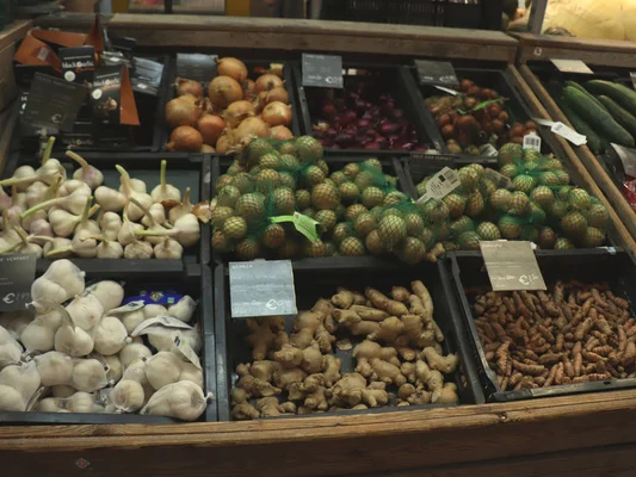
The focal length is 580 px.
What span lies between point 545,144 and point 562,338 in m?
1.17

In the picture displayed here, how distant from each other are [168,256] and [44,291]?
17.4 inches

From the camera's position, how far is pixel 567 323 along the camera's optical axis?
6.94ft

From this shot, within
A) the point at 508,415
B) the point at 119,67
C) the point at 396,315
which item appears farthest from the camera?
the point at 119,67

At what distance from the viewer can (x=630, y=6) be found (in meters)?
3.62

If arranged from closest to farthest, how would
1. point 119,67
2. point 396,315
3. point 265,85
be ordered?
point 396,315 < point 119,67 < point 265,85

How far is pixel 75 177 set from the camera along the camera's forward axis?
2.25 m

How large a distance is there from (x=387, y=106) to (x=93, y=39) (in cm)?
149

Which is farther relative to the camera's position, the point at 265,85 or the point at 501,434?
the point at 265,85

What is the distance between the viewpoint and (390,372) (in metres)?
1.88

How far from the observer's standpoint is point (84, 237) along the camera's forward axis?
6.27ft

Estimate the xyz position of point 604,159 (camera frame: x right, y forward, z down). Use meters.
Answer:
(1.43, 2.88, -0.40)

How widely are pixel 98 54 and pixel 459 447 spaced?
2.19m

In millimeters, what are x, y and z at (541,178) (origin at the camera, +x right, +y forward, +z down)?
(941, 2439, -254)

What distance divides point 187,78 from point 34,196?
1126 millimetres

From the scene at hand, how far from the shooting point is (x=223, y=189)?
2.05 m

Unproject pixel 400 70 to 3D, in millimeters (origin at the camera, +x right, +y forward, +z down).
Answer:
(453, 3182, -923)

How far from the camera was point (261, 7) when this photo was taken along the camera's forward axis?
442 cm

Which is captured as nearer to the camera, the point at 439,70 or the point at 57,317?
the point at 57,317

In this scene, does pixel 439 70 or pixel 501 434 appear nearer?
pixel 501 434

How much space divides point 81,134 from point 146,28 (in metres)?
0.77

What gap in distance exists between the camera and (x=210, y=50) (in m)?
3.06

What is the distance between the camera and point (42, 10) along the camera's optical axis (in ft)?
9.03
